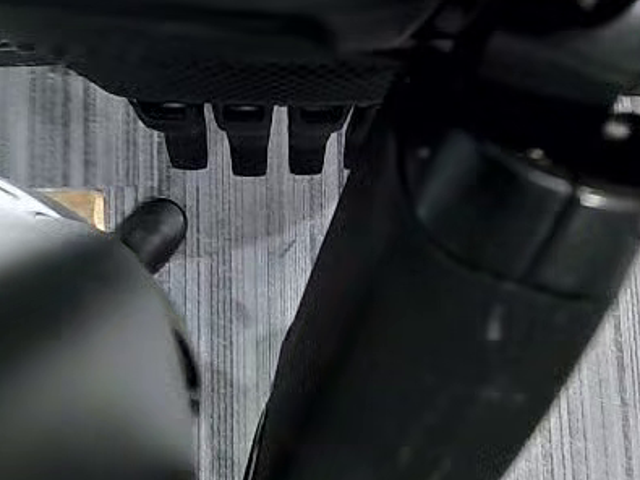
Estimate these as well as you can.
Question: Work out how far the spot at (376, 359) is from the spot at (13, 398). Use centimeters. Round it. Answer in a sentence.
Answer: It comes to 8cm.

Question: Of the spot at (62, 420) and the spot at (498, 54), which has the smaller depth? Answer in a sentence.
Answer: It looks like the spot at (498, 54) is nearer.

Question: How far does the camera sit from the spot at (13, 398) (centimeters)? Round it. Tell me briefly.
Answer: About 9cm.

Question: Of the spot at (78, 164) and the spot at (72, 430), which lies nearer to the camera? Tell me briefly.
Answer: Should be the spot at (72, 430).

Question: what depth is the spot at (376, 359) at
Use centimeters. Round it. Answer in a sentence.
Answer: It's about 6cm away.

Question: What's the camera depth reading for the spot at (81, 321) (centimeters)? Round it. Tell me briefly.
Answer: Approximately 9cm.

